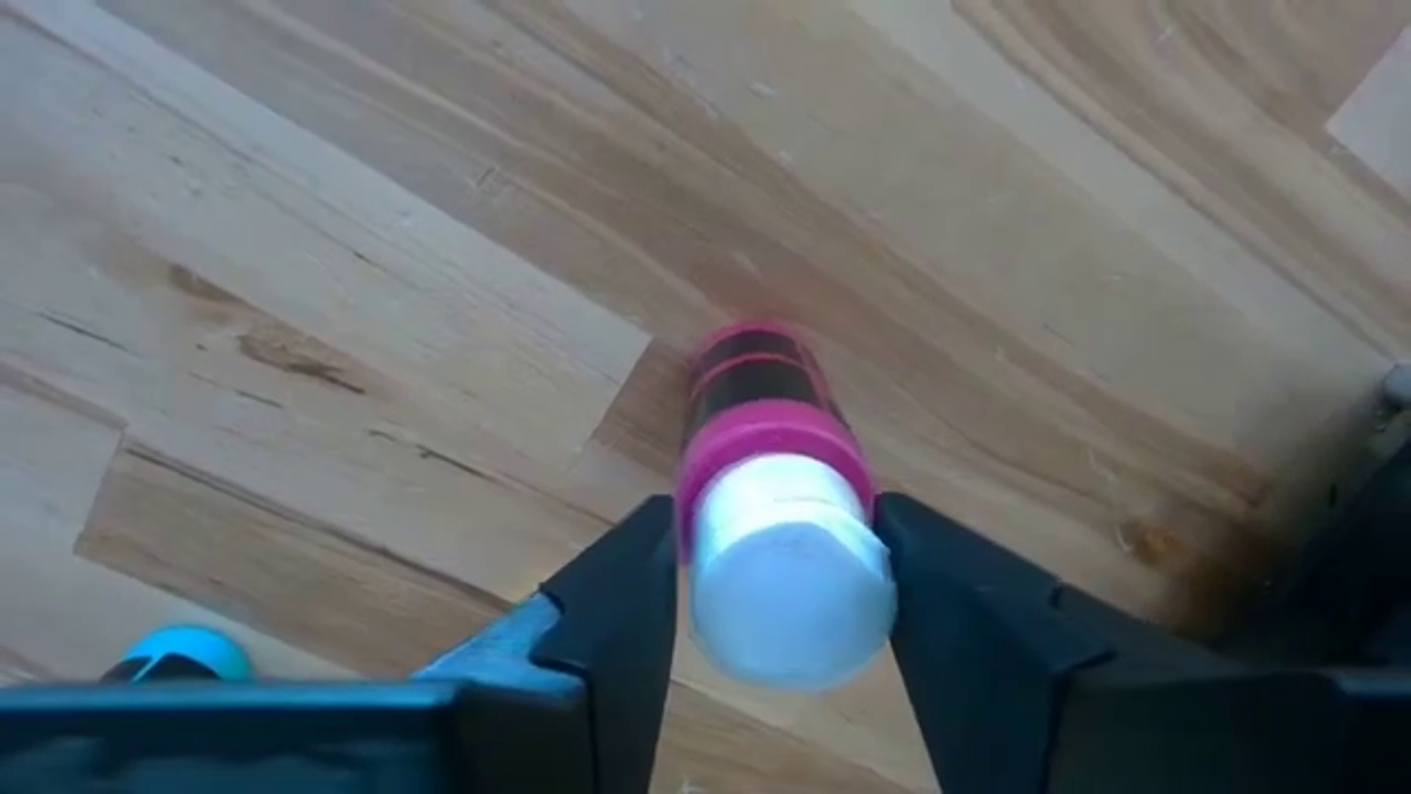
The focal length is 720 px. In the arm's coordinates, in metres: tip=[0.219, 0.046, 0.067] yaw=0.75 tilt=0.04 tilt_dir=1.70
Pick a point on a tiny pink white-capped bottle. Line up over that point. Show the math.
Tiny pink white-capped bottle: at (759, 477)
Spot straight below the gripper: (789, 517)
Error right in the picture ≈ -0.005 m
Error up in the picture ≈ 0.010 m
Picture right, in the arm's axes = (cos(yaw), sin(yaw)) = (cos(0.75), sin(0.75)) = (0.732, 0.682)
Picture up, in the arm's axes = (-sin(yaw), cos(yaw)) = (-0.682, 0.732)
Move = error right × picture right + error up × picture up = -0.005 × (0.732, 0.682) + 0.010 × (-0.682, 0.732) = (-0.010, 0.004) m
Target = tip + move = (0.219, 0.046) + (-0.010, 0.004) = (0.209, 0.050) m
Distance to move = √((-0.010)² + 0.004²) = 0.011 m
Lined up to begin with (within 0.02 m)? 0.011 < 0.02, so yes
